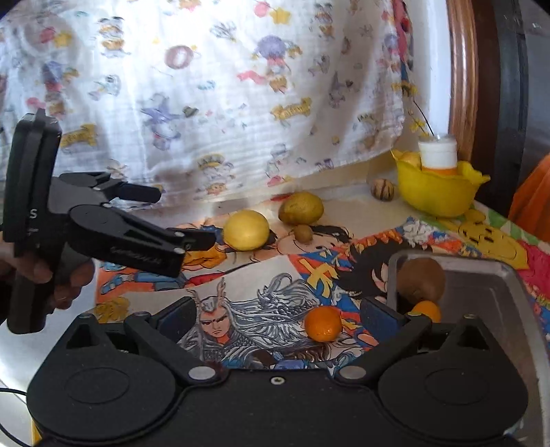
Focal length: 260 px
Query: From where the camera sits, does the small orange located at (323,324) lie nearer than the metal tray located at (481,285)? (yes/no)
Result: yes
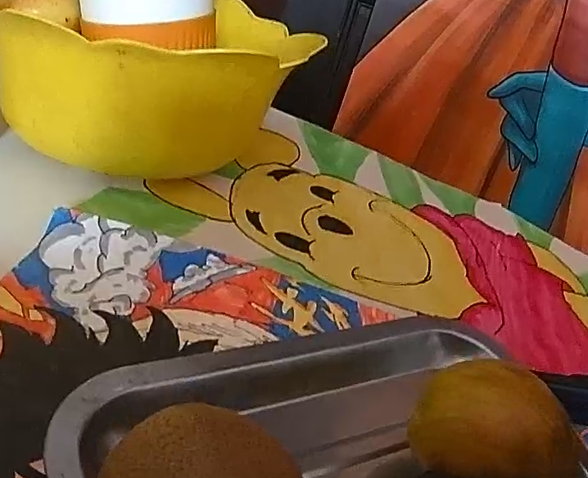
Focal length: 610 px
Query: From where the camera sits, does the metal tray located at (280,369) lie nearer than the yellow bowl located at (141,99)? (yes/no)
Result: yes
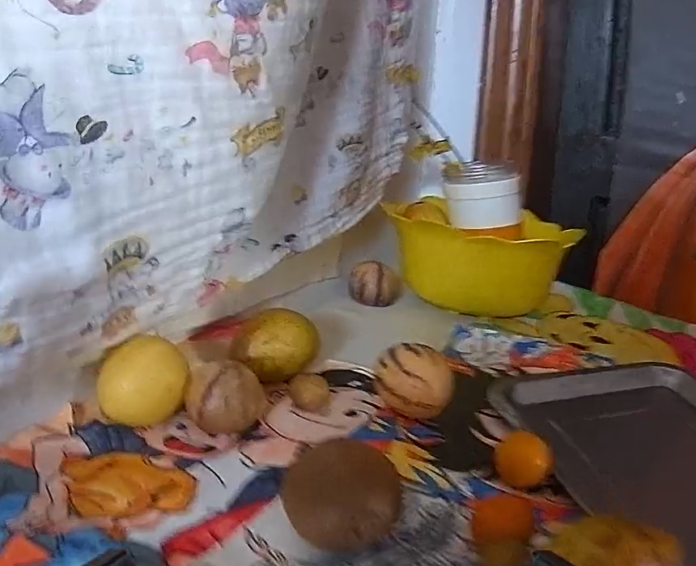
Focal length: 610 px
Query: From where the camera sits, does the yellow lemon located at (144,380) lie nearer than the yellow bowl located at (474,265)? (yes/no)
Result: yes
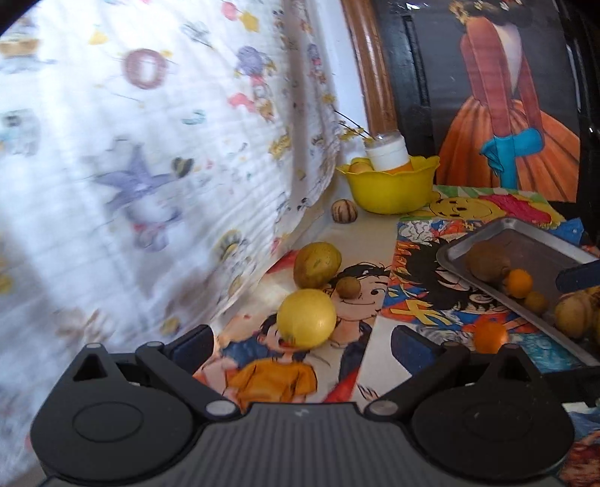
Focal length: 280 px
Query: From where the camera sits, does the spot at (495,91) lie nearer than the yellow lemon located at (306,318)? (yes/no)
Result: no
